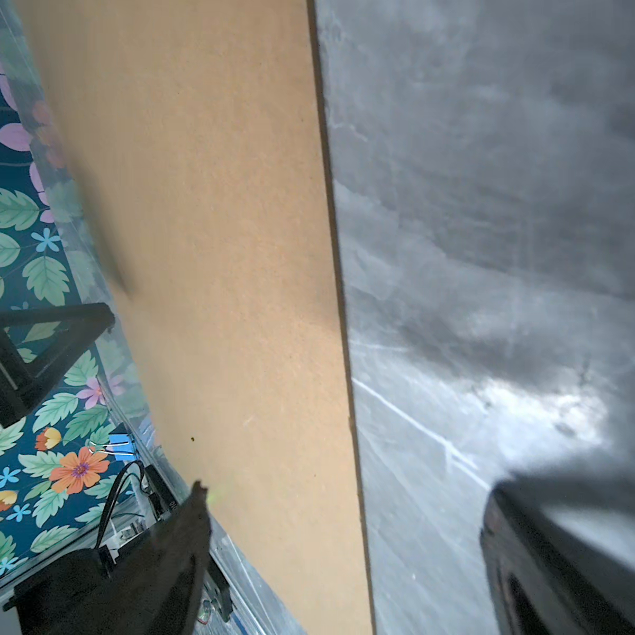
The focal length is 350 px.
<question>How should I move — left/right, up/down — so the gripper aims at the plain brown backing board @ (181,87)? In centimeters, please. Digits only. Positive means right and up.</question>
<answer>(-6.3, 9.8)</answer>
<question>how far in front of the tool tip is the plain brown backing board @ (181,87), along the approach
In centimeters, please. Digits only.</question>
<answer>10.2</answer>
